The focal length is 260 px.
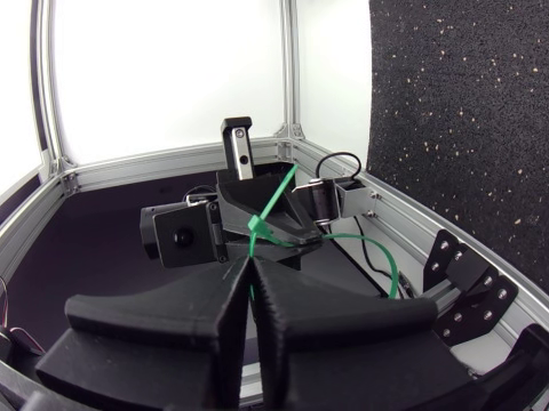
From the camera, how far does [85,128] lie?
0.595 metres

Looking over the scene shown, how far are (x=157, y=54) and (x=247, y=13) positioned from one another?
0.297m

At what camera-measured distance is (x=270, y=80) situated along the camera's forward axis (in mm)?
739

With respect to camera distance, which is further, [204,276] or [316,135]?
[316,135]

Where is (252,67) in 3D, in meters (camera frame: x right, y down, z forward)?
(-0.062, -0.414, 0.704)

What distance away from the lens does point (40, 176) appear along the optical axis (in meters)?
0.491

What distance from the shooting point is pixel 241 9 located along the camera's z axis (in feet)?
2.003

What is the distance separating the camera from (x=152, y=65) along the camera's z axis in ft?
1.975

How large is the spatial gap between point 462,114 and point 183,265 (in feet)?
1.237

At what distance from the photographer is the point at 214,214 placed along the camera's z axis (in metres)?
0.186

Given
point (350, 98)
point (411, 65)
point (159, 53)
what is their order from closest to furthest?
point (411, 65), point (350, 98), point (159, 53)

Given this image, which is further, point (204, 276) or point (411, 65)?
point (411, 65)

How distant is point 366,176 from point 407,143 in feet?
0.407

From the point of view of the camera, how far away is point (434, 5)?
9.32 inches

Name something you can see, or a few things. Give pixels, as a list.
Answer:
- tie (271,206)

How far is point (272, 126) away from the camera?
31.71 inches

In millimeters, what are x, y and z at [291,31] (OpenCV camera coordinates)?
(59, -521, 653)

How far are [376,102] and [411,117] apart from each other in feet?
0.293
